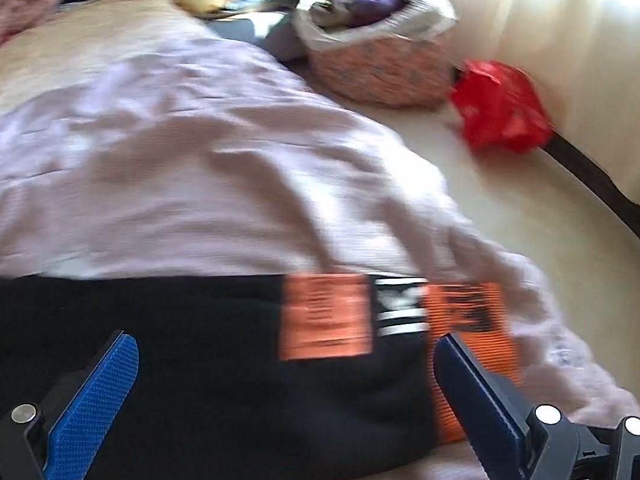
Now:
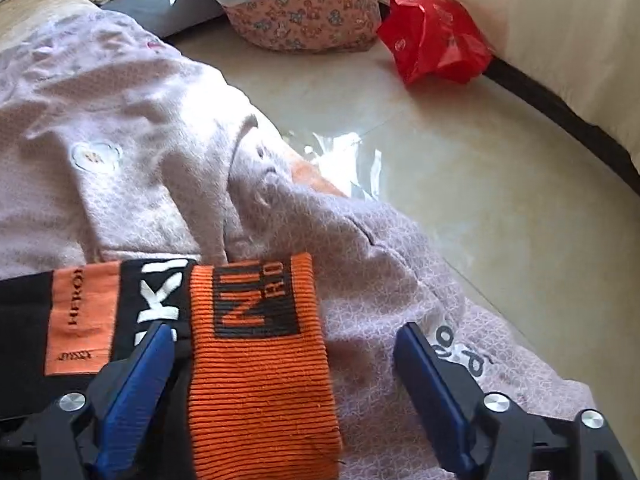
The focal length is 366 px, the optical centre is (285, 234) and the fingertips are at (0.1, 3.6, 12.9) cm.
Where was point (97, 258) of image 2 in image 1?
[330, 270]
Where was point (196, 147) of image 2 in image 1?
[407, 198]
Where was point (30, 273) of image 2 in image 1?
[253, 273]
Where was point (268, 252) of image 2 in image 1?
[469, 279]
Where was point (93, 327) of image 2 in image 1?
[345, 321]
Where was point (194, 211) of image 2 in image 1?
[409, 245]
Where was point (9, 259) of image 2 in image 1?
[219, 258]
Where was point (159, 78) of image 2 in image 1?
[344, 129]
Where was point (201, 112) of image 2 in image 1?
[400, 170]
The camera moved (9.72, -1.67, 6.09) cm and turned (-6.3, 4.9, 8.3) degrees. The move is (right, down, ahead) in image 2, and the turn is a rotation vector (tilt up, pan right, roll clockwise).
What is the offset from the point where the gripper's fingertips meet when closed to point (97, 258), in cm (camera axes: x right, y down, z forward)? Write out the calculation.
In image 1: (330, 270)
Lens distortion: too large to triangulate
Depth ≈ 15.4 cm
Right of the camera ≈ -8.8 cm
Down from the camera ≈ 1.1 cm
From the fingertips = (right, down, depth) − fingertips = (-8.8, 1.1, 15.4) − (0.1, 3.6, 12.9) = (-8.9, -2.5, 2.5) cm
If I closed now, would that point be between the fingertips? no
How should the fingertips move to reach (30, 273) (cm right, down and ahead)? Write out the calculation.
In image 1: (253, 273)
Lens distortion: too large to triangulate
Depth ≈ 15.8 cm
Right of the camera ≈ -13.5 cm
Down from the camera ≈ 2.0 cm
From the fingertips = (right, down, depth) − fingertips = (-13.5, 2.0, 15.8) − (0.1, 3.6, 12.9) = (-13.6, -1.6, 2.9) cm
If I closed now, would that point be between the fingertips? no
